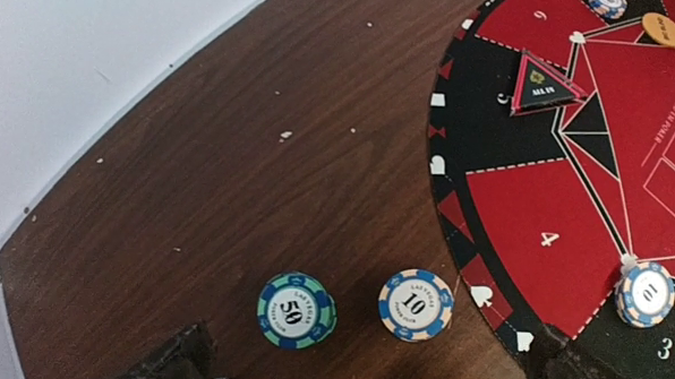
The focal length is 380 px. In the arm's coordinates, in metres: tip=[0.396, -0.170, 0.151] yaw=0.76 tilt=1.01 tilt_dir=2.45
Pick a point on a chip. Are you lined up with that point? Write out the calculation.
Chip: at (415, 300)
Where the gripper would land if it went straight down: (411, 363)
Error right in the picture ≈ 0.005 m
Error up in the picture ≈ 0.035 m
Picture right, in the arm's axes = (cos(yaw), sin(yaw)) = (cos(0.76), sin(0.76)) = (0.725, 0.689)
Picture up, in the arm's axes = (-sin(yaw), cos(yaw)) = (-0.689, 0.725)
Move = error right × picture right + error up × picture up = 0.005 × (0.725, 0.689) + 0.035 × (-0.689, 0.725) = (-0.020, 0.029) m
Target = tip + move = (0.396, -0.170) + (-0.020, 0.029) = (0.376, -0.141) m
Length of the move = √((-0.020)² + 0.029²) = 0.035 m
Lined up (within 0.02 m)? 0.035 ≥ 0.02, so no
